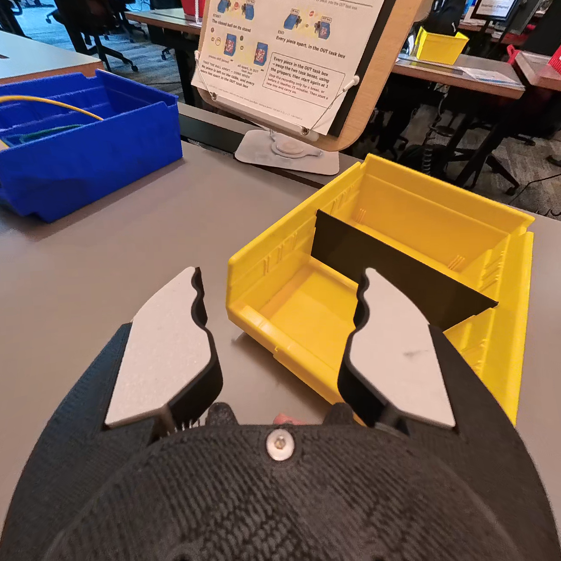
Question: What's the as-the-crow-flies distance from point x=324, y=180 to point x=128, y=151?
A: 34.9 cm
B: 50.5 cm
Answer: A

Question: Does point x=154, y=345 appear deeper in the image than point x=20, y=415?
A: Yes
B: No
Answer: B

Question: What's the camera-distance offset of point x=266, y=148 beyond point x=128, y=151?
A: 5.2 cm
B: 8.9 cm
C: 15.3 cm
Answer: C

Question: Does the camera see point x=452, y=65 at a greater distance than point x=255, y=193?
A: Yes
B: No
Answer: A

Question: From the camera's point of view, is point x=324, y=180 more than 20 cm away?
A: No
B: Yes
Answer: B

